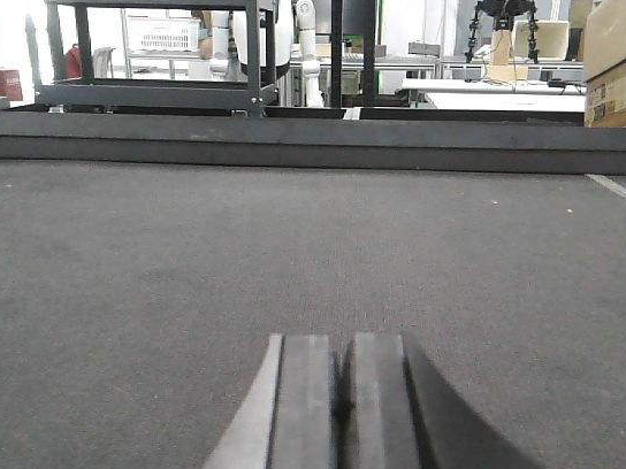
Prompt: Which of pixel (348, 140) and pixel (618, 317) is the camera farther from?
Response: pixel (348, 140)

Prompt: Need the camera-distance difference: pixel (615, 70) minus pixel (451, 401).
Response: around 88.7 cm

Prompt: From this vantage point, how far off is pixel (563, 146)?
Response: around 91.2 cm

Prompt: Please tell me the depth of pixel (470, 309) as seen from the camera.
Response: around 48.8 cm

